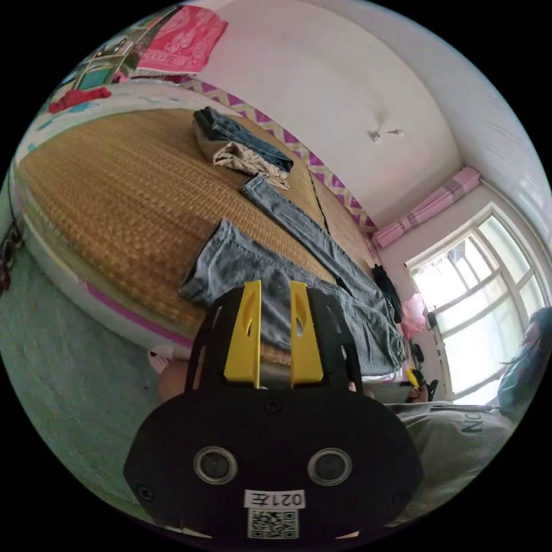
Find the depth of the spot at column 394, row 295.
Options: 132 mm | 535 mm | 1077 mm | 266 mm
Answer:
1077 mm
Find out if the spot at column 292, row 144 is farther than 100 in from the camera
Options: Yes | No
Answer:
No
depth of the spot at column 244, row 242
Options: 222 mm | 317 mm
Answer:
317 mm
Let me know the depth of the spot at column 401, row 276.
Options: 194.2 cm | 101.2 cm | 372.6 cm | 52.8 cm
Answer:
194.2 cm
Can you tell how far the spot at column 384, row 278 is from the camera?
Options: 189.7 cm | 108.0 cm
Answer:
108.0 cm
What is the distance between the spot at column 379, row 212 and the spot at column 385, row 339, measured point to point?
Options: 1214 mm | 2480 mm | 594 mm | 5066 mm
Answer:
2480 mm
